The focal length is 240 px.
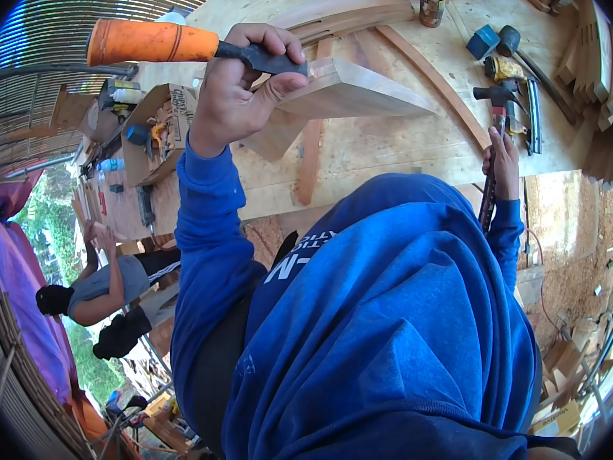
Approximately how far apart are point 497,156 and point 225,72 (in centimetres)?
42.5

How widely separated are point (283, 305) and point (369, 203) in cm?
18.4

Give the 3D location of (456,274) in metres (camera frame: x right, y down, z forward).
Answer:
(0.127, 0.039, 0.170)

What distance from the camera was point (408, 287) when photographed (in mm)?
173

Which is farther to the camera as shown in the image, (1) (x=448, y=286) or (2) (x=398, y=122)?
(2) (x=398, y=122)

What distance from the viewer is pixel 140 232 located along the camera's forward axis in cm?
100.0

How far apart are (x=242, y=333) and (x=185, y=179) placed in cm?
19.0

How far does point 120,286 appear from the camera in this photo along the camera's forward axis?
973 mm

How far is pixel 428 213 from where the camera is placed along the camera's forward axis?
25.8 centimetres

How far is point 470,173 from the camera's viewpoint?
1.505 ft

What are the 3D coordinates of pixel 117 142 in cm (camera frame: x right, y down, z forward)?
(-118.5, -53.2, 104.2)

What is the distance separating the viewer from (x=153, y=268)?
1.198m

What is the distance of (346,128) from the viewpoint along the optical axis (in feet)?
1.818

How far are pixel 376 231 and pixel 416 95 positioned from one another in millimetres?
316

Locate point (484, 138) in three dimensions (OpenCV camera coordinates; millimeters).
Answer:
(412, -205, 397)

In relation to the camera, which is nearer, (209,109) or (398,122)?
(209,109)

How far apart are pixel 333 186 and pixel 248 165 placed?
0.897 ft

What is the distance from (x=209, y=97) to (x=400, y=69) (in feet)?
1.708

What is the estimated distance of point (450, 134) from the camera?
1.486 ft

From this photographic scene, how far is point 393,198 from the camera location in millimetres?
299
